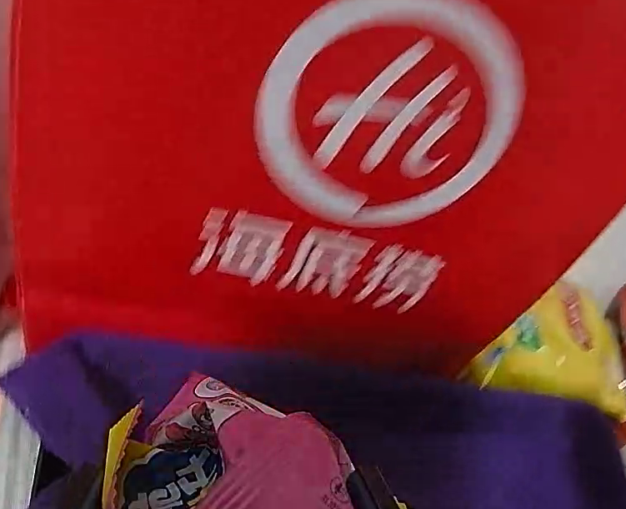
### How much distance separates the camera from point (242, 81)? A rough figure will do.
0.14 m

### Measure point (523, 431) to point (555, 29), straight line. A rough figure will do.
0.22 m

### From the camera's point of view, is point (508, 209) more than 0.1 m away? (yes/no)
yes

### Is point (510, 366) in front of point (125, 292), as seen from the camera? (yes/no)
no

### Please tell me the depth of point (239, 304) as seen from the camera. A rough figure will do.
0.20 m

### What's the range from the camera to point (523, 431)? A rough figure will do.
0.27 m

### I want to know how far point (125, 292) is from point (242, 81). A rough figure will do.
0.09 m

